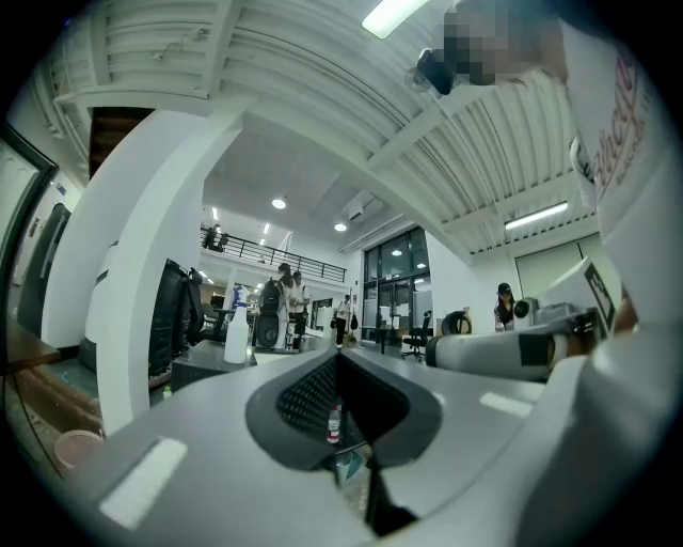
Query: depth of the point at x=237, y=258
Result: 513.5 centimetres
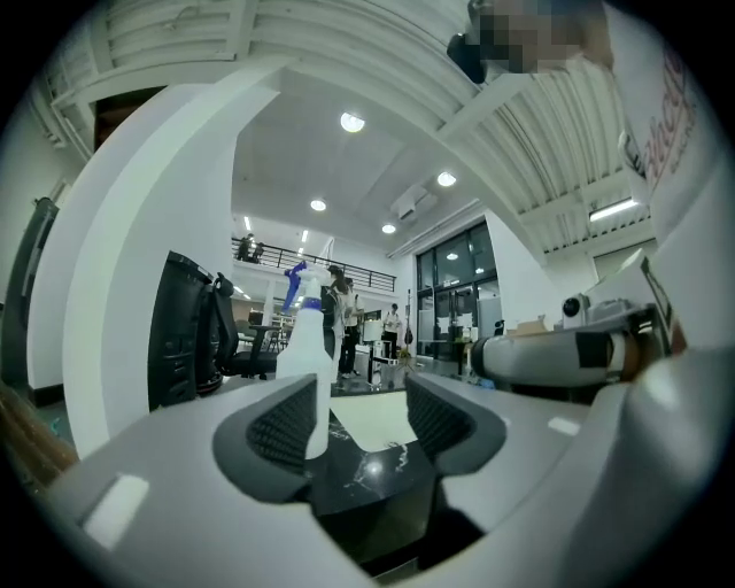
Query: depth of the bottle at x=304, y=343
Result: 21.0 centimetres
